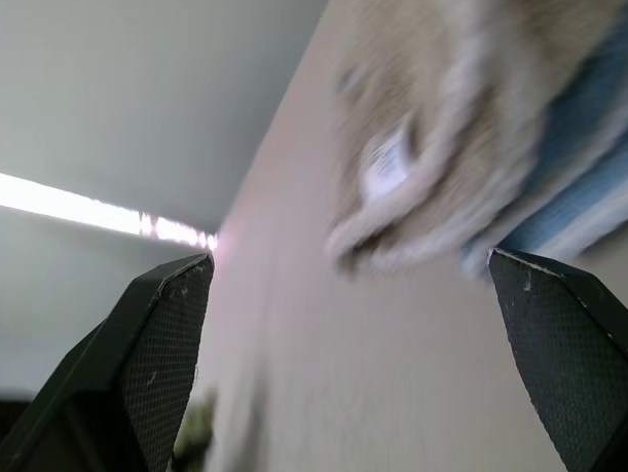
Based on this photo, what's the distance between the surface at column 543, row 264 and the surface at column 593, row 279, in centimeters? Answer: approximately 0.9 cm
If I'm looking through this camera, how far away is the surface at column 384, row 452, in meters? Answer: approximately 0.241 m
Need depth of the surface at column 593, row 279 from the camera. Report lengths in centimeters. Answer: approximately 7.5 cm
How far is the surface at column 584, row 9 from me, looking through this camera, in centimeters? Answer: approximately 11.4 cm
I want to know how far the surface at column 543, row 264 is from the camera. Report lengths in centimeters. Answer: approximately 8.2 cm
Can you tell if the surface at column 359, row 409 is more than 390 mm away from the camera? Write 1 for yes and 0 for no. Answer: 0
